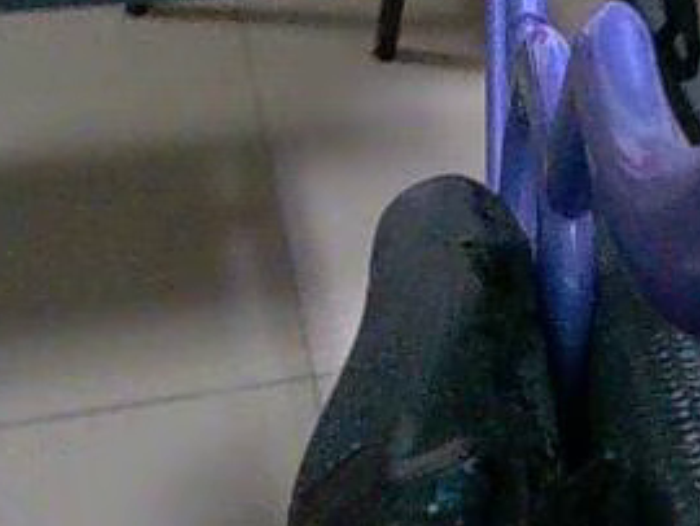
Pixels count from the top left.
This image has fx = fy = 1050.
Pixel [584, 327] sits 7.3 cm from the camera.
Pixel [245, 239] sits 105.2 cm from the camera.
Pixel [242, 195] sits 107.9 cm from the camera.
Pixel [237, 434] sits 94.8 cm from the camera.
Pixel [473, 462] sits 5.8 cm from the camera.
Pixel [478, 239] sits 7.4 cm from the camera.
